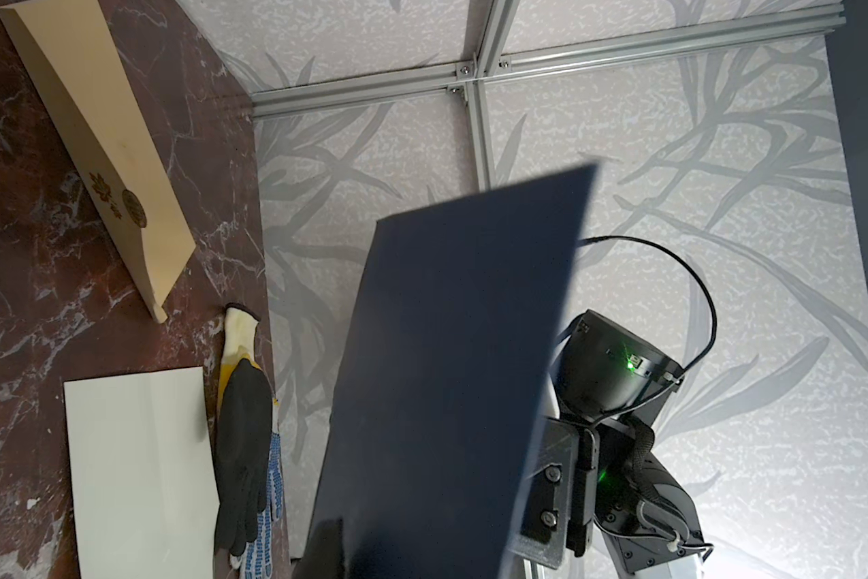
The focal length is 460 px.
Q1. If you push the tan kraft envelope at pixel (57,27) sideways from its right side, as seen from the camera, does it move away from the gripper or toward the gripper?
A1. Away from the gripper.

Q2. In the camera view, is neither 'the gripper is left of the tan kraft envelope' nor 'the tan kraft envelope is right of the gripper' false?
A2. No.

